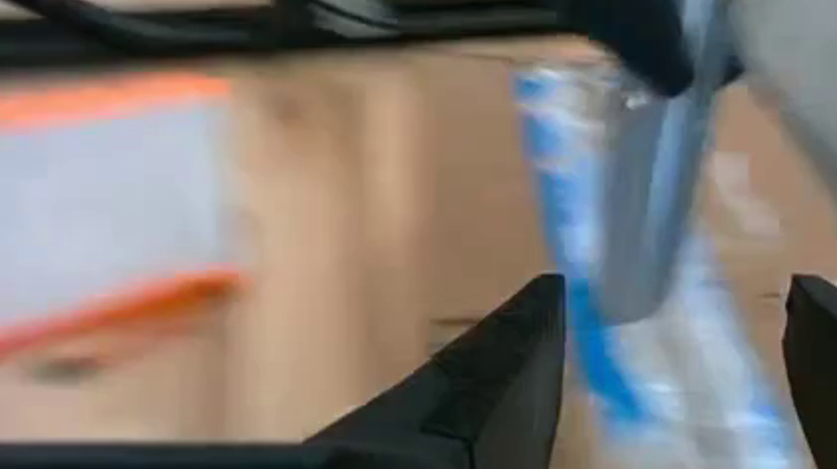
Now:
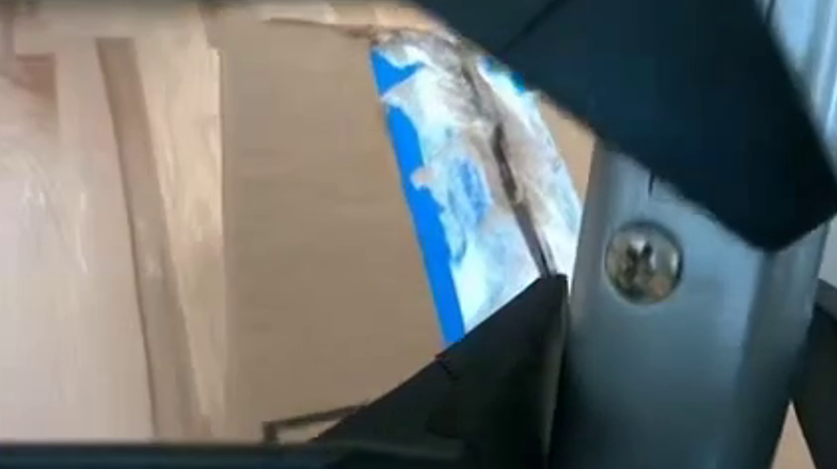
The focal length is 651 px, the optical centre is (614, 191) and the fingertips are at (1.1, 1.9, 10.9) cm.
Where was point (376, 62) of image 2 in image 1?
[518, 81]
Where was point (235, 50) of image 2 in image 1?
[435, 78]
